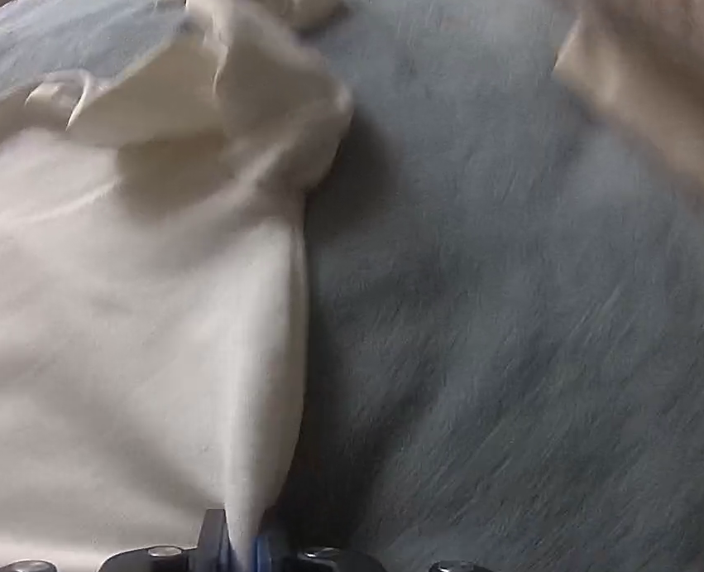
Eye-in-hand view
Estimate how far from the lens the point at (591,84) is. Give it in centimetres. Approx. 26.0cm.
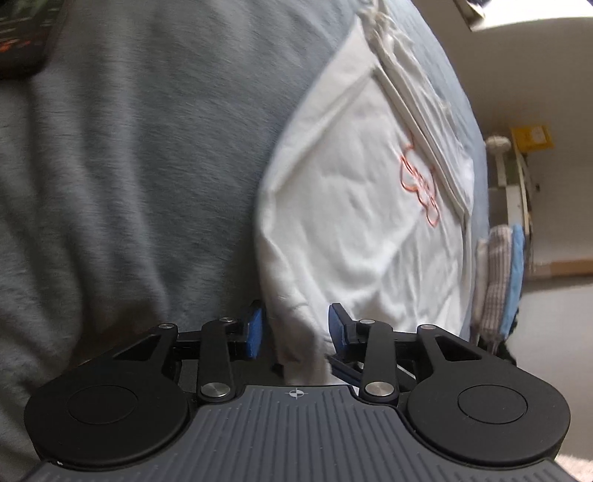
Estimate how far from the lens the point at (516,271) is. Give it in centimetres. Approx. 53.7cm.
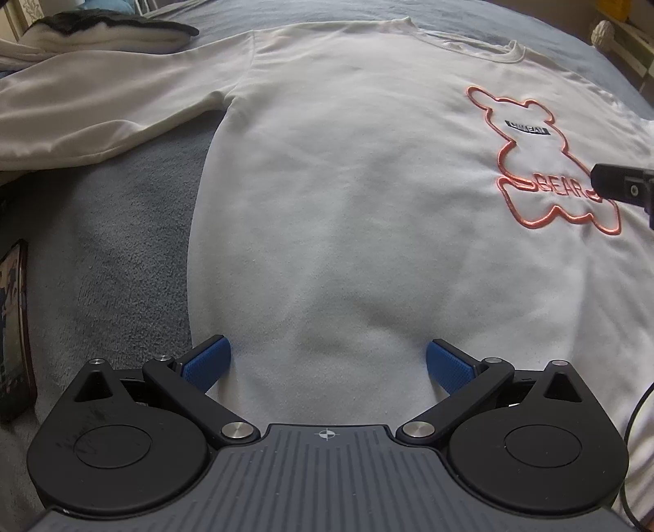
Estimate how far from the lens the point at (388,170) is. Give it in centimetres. Approx. 17.9cm.
